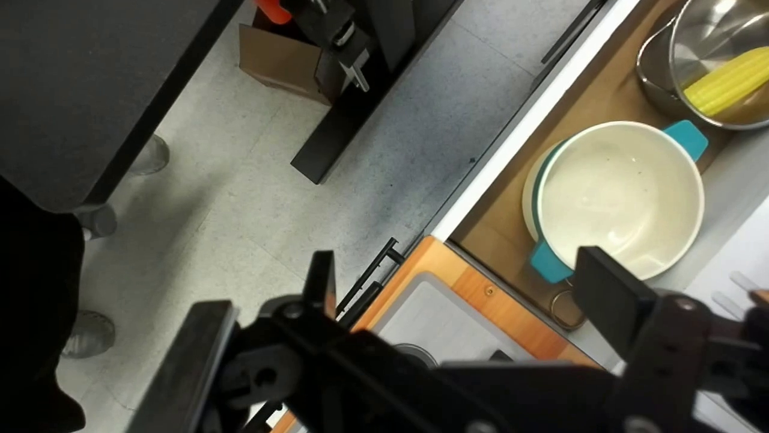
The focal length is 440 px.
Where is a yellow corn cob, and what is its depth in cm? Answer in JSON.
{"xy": [735, 80], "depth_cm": 35.5}
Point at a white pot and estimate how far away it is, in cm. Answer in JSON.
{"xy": [613, 188], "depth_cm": 38.3}
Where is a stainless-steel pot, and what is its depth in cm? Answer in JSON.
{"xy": [709, 30], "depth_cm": 36.9}
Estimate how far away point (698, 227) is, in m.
0.338
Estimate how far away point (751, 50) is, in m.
0.364
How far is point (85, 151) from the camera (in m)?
0.200
